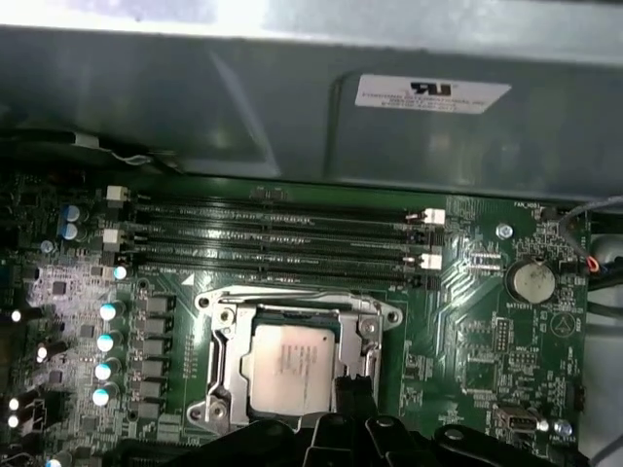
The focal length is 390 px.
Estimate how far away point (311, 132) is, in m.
0.12
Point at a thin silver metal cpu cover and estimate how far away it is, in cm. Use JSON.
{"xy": [292, 363], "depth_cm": 18.2}
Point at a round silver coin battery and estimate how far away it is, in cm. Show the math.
Location: (533, 281)
Edges: (510, 283), (555, 283)
Size in the image = 555 − 510 = 45 px
True size ≈ 2.2 cm
Depth = focal length × true size ÷ size in the image = 390 × 2.2 ÷ 45 = 19.1 cm
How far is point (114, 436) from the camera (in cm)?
19.1
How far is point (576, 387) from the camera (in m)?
0.18
